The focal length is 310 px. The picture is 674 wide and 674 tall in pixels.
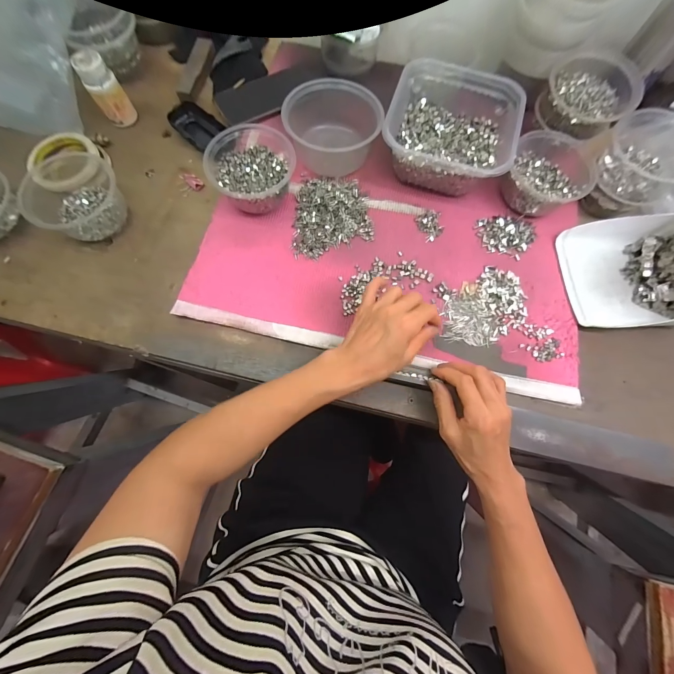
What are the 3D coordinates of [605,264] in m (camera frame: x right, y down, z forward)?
(0.380, -0.103, 0.432)

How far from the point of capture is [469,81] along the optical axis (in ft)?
1.423

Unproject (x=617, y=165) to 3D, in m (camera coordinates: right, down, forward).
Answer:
(0.394, -0.241, 0.429)

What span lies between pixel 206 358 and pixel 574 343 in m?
0.477

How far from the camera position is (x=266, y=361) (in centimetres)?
39.5

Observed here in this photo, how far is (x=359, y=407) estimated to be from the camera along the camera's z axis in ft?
1.258

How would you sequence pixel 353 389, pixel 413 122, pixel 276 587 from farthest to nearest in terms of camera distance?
1. pixel 413 122
2. pixel 353 389
3. pixel 276 587

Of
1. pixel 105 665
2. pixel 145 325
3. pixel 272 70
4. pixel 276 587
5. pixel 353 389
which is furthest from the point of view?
pixel 272 70

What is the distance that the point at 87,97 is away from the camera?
459 mm

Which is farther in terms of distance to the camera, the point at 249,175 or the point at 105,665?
the point at 249,175

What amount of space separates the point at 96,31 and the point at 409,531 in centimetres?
94.3

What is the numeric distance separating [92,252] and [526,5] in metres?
0.685

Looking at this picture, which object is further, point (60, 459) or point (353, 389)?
point (60, 459)

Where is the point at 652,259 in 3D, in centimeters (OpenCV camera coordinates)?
(43.3, -10.6, 42.0)

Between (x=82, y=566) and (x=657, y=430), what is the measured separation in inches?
23.47

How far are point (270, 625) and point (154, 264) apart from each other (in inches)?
16.80

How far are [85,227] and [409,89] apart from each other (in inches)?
19.50

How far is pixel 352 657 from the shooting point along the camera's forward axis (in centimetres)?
23.1

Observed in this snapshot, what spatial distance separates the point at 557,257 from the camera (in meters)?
0.435

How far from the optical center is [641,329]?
16.22 inches

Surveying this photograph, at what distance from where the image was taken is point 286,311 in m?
0.405

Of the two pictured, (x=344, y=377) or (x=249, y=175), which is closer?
(x=344, y=377)

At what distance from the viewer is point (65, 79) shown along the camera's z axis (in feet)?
1.439
